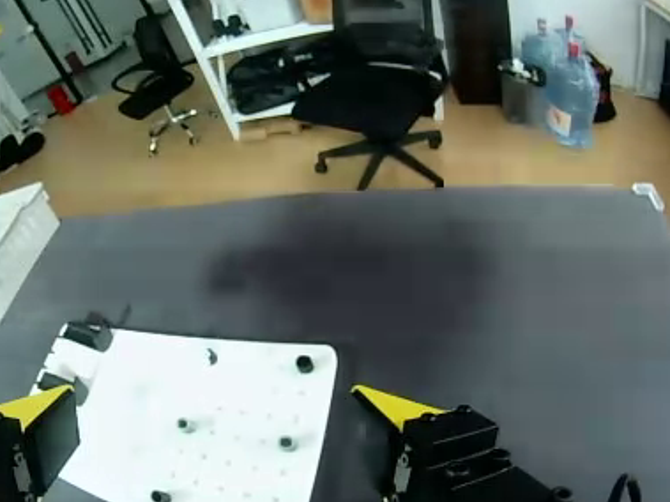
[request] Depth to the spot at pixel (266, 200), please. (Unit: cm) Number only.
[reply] 42.2
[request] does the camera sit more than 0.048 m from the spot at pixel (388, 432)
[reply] yep
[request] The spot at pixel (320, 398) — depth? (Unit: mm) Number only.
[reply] 251
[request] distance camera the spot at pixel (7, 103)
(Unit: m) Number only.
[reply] 3.247
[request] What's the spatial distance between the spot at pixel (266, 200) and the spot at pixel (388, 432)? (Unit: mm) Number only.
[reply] 362
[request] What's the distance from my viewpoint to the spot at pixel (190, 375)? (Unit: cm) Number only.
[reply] 27.5
